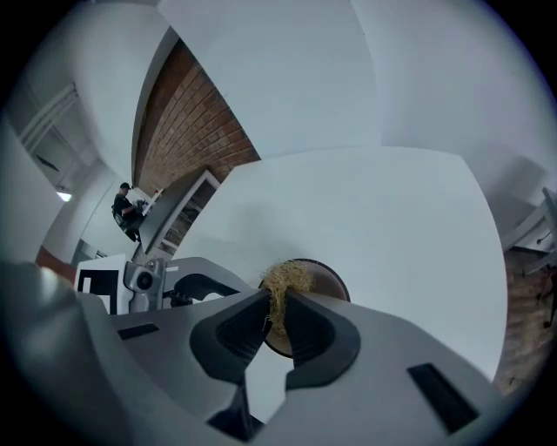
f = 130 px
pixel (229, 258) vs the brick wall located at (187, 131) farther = The brick wall located at (187, 131)
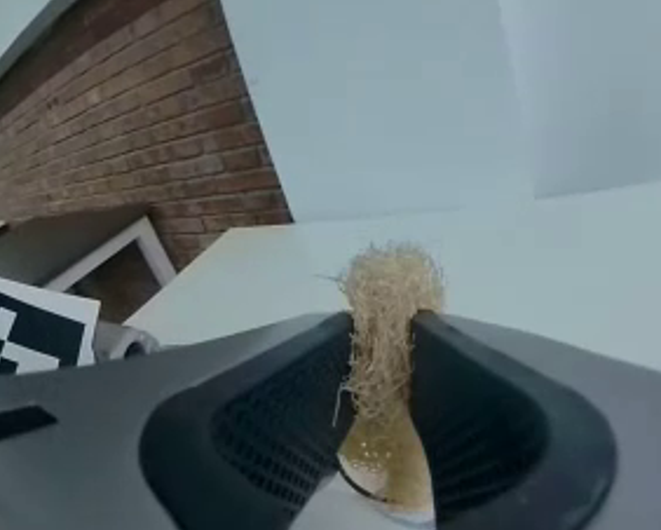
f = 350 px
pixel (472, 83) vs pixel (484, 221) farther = Pixel (484, 221)
